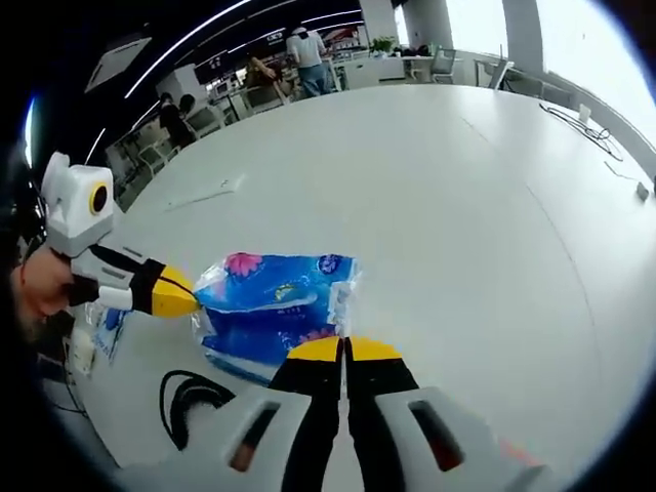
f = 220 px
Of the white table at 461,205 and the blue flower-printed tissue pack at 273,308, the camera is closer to the blue flower-printed tissue pack.
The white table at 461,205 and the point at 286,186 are 9.2 inches apart.
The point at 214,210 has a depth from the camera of 12.2 inches.
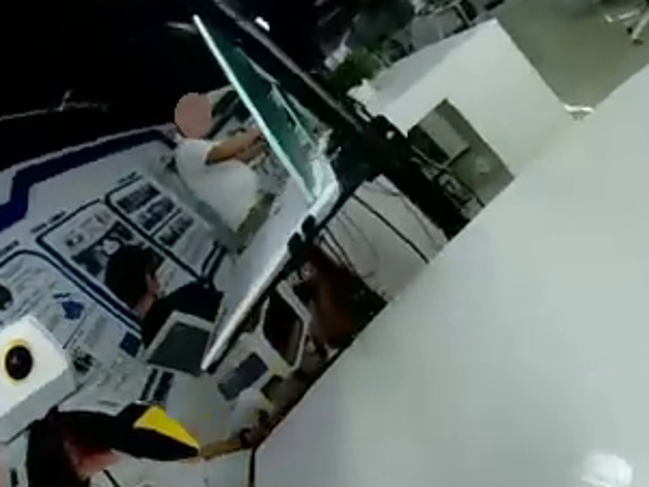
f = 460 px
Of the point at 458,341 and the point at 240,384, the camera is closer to the point at 458,341.
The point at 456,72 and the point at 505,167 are 18.9 inches apart.
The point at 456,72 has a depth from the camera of 68.0 inches.
